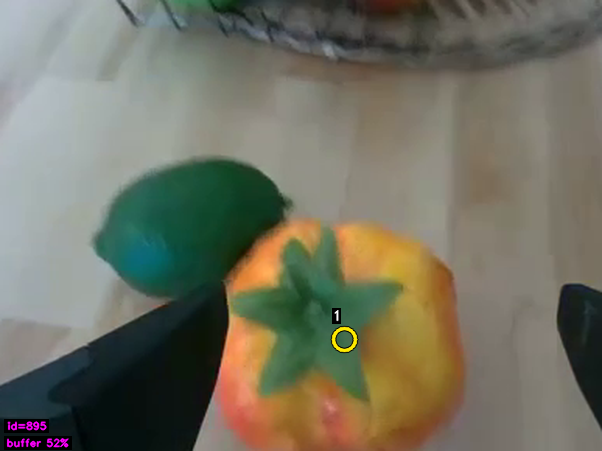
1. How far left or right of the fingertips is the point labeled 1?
Left 11 mm.
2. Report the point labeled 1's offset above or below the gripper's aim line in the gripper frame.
Down 18 mm.
